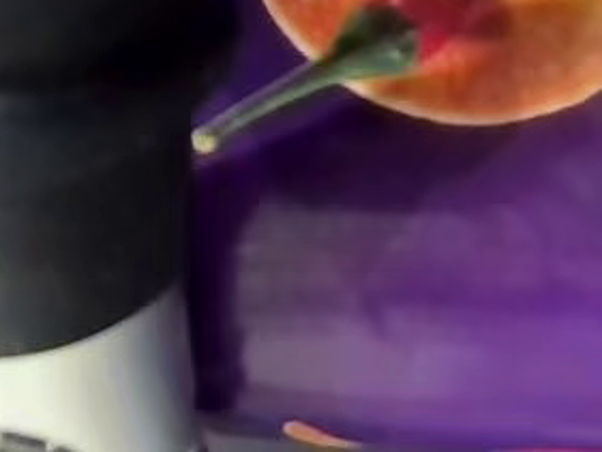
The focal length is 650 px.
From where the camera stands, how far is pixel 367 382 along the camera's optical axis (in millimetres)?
78

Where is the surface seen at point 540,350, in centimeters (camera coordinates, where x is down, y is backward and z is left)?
(1.4, -7.6, -2.7)

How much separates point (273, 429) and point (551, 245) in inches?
1.56

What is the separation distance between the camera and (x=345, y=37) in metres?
0.07

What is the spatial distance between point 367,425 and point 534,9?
5.1 cm

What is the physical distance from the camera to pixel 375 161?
0.07 m

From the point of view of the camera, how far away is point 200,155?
74 millimetres

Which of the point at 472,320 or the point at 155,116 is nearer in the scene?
the point at 155,116

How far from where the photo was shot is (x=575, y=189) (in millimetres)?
73

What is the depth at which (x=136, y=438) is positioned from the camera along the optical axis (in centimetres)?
7.0

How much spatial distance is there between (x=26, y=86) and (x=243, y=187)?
0.03 m

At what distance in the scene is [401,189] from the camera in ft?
0.24

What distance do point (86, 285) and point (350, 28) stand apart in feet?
0.13

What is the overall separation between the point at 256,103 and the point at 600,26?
0.04 meters

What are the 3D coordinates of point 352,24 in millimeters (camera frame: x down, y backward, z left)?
(-23, -72, -6)

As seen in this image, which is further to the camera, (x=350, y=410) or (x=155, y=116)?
(x=350, y=410)

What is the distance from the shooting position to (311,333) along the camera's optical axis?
3.02 inches

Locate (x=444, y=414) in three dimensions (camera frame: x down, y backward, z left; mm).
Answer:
(22, -79, -17)

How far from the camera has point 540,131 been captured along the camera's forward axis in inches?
2.86

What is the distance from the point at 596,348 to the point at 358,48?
4.2 cm
